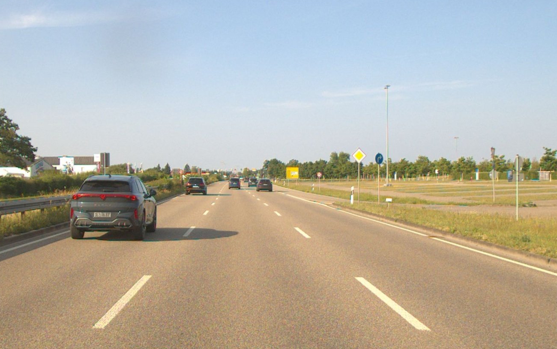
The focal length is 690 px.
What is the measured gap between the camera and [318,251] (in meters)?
15.0

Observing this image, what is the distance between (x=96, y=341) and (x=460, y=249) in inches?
436

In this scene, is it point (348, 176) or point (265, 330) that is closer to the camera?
point (265, 330)

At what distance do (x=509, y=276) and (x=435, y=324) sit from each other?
450 cm

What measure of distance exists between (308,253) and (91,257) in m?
4.43

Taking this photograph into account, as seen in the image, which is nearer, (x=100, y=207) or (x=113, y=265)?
(x=113, y=265)

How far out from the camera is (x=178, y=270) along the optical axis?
11619mm

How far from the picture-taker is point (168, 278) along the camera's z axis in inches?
418

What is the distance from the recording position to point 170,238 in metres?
17.8

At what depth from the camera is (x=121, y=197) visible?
15797mm

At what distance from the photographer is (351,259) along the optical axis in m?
13.5

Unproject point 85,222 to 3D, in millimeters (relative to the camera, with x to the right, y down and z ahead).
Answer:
(-4400, 1047, 15641)

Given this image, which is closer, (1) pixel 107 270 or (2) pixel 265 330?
(2) pixel 265 330

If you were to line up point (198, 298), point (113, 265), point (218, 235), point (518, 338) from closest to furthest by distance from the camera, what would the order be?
point (518, 338), point (198, 298), point (113, 265), point (218, 235)

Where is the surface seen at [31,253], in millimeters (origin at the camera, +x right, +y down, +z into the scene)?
(-5034, 1530, 13901)

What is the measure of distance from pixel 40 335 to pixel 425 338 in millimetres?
3746

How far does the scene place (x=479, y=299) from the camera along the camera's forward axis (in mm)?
9222

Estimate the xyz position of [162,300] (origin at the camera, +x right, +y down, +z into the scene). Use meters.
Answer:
(-1.49, 1.53, 8.76)

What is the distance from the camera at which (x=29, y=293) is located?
9.14 meters

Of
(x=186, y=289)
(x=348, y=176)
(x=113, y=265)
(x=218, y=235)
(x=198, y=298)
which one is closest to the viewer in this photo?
(x=198, y=298)

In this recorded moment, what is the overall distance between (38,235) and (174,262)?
6877 millimetres

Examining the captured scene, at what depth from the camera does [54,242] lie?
1623 cm

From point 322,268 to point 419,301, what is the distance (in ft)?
10.6
